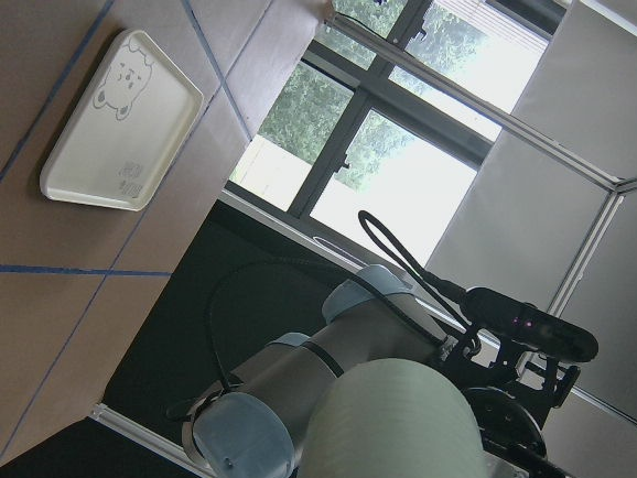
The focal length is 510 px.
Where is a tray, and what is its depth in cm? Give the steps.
Location: (133, 118)
Edges: (85, 203), (167, 57)
Apparent size = sqrt((167 - 85)**2 + (203 - 57)**2) = 167 px
Actual size ~ 22.3 cm
Depth = focal length * actual size / apparent size = 510 * 22.3 / 167 = 68.1 cm
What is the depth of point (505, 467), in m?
0.255
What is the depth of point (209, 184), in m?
1.182
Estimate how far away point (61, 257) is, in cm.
70.9
